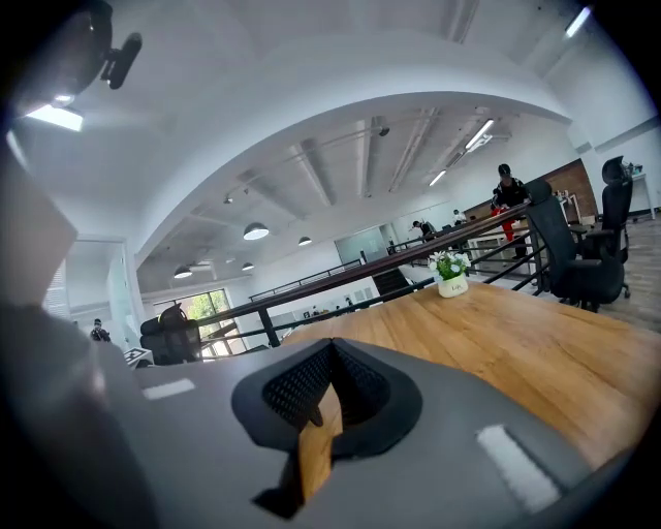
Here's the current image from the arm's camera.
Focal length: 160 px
Question: Which of point (391, 312) or point (425, 358) is the shorter distance from the camera?
Answer: point (425, 358)

Question: Let me know the depth of point (213, 134). Use millimetres.
Answer: 1058

Question: When you look at this picture and think about how far things are from the camera, which would you say is nearer, point (350, 212) or point (332, 319)?
Answer: point (332, 319)

Question: At what distance from the camera does point (350, 323) appear in millimetres?
Answer: 716

